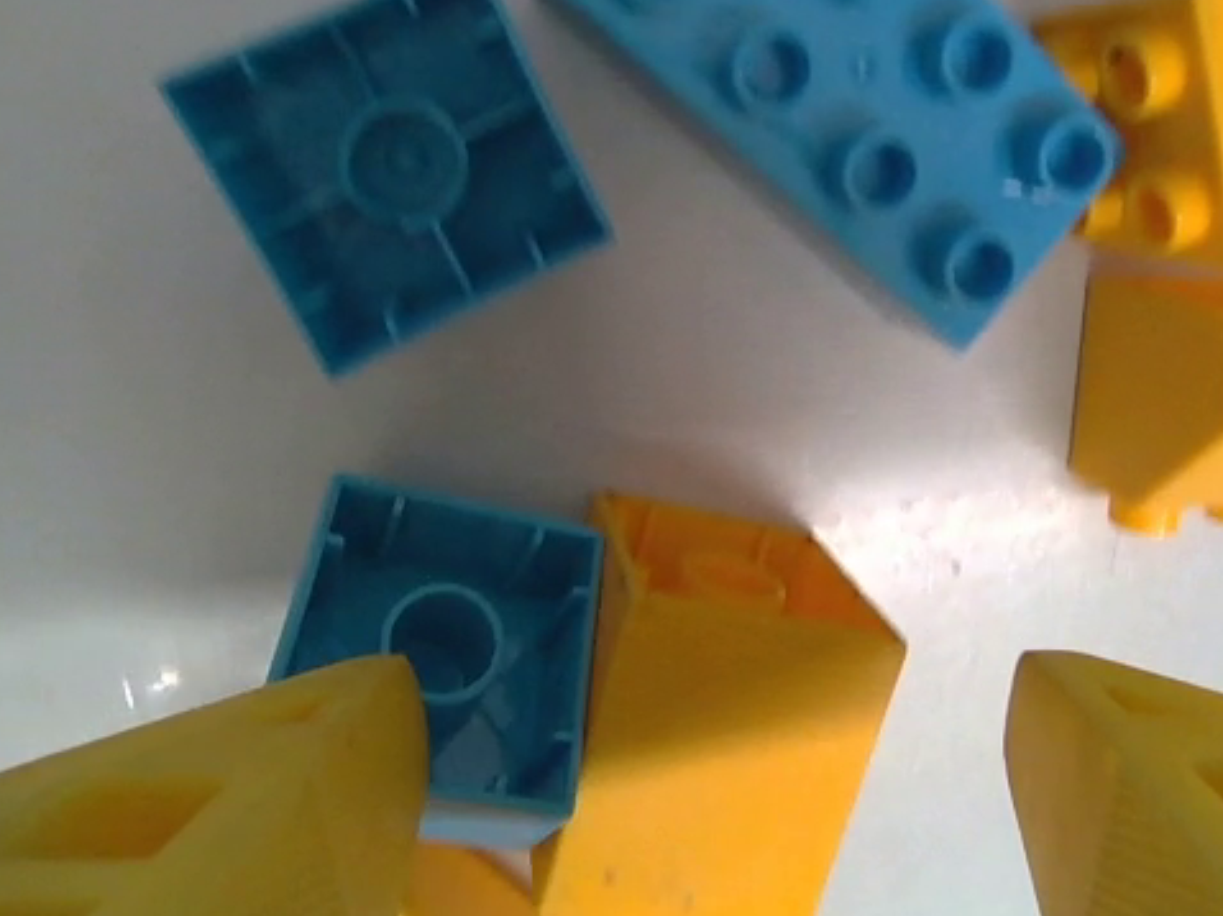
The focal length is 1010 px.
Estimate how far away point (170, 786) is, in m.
0.07
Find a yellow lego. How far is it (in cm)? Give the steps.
Location: (743, 663)
Endpoints: (589, 714), (866, 763)
Apparent size = √((866 - 589)² + (763 - 714)²) = 281 px
Actual size ≈ 3.2 cm
Distance from the camera = focal length · actual size / apparent size = 1010 · 3.2 / 281 = 11.5 cm
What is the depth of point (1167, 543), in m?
0.15
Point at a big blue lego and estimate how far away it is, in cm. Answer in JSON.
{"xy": [482, 594], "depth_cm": 11.5}
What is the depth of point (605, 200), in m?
0.12
